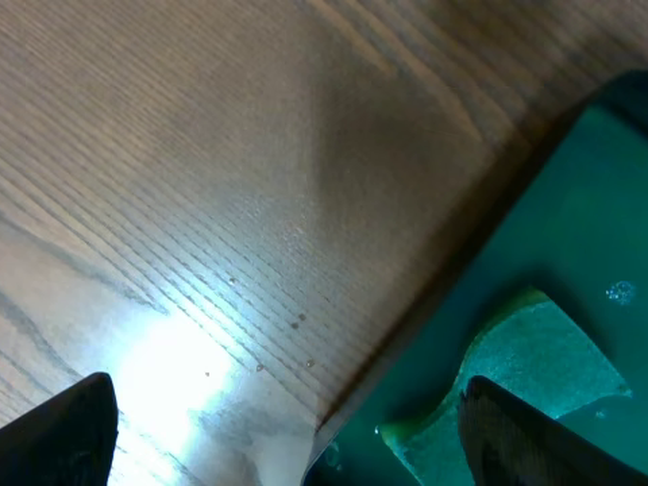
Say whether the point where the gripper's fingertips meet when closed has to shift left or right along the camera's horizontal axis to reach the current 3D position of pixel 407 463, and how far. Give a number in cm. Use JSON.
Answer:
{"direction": "right", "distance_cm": 5.1}

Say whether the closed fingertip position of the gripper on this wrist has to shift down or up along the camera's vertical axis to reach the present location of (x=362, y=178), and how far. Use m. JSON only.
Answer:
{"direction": "up", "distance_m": 0.070}

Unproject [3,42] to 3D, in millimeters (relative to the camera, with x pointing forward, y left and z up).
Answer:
(231, 181, 113)

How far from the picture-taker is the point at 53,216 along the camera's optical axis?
0.788 ft

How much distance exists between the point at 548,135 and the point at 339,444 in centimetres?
20.9

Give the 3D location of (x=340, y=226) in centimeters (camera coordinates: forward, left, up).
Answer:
(24.8, -0.9, 0.9)

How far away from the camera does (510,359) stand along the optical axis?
23.0cm

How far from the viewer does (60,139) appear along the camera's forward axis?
237 millimetres

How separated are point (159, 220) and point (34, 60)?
0.376ft

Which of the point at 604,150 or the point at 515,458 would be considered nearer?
the point at 515,458

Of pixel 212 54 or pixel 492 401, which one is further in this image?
pixel 212 54

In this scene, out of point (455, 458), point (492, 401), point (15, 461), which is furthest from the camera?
point (455, 458)

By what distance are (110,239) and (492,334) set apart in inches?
8.43

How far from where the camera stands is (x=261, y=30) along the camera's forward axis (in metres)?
0.238

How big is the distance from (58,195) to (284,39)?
155 mm

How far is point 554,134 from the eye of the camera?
0.819 feet

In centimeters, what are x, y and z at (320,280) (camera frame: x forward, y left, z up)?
(25.1, 0.3, -2.1)

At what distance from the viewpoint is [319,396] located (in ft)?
0.841

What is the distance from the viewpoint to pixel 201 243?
9.67 inches

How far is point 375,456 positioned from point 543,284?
0.136 metres

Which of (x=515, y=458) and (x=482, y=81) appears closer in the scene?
(x=515, y=458)

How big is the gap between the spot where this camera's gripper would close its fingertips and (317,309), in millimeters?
157

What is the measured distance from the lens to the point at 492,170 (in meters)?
0.250

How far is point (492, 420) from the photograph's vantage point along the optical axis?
0.084 m

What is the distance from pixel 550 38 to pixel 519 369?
0.177 m

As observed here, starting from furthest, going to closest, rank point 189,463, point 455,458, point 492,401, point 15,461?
point 189,463 → point 455,458 → point 492,401 → point 15,461

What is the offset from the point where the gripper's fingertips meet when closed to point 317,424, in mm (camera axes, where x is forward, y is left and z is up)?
(163, -5, -73)
